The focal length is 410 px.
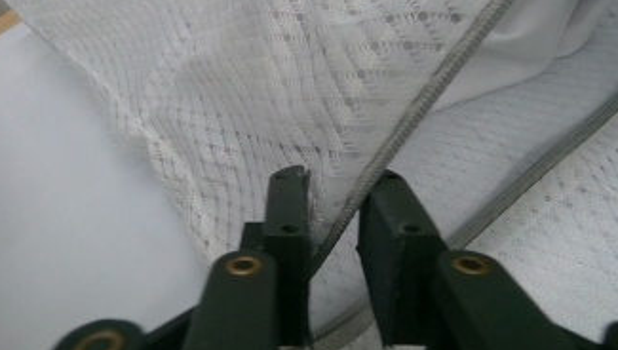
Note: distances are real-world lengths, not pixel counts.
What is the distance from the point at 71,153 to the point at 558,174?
215mm

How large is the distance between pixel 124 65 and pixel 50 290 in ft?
0.328

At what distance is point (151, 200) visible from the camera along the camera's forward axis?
0.176 metres

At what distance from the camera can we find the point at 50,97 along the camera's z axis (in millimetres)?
232

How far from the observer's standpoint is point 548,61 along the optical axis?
177 millimetres

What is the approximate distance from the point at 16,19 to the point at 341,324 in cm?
33.4

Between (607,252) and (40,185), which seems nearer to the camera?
(607,252)

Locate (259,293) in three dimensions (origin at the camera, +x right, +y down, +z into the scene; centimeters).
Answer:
(-0.7, 1.8, 6.1)

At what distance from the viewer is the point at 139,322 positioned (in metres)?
0.147

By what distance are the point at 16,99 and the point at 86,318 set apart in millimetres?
160

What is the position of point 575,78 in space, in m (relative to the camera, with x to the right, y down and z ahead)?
(0.108, -0.039, 0.171)

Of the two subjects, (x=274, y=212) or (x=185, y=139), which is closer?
(x=274, y=212)

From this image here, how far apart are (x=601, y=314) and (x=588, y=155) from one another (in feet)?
0.185

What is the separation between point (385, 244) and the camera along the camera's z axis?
0.078m

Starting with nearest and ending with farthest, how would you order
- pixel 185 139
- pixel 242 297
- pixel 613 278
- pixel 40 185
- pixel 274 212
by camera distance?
pixel 242 297 < pixel 274 212 < pixel 613 278 < pixel 185 139 < pixel 40 185

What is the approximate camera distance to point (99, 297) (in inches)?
6.16

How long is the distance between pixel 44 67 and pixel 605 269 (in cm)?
30.0

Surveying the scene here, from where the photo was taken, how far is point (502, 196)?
14.9 cm

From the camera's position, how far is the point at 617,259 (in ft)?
0.426

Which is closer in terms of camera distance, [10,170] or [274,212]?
[274,212]

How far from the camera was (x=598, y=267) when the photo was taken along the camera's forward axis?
130 millimetres

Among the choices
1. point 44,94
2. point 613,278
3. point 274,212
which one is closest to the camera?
point 274,212

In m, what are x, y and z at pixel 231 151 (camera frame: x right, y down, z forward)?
(-0.025, -0.008, 0.131)
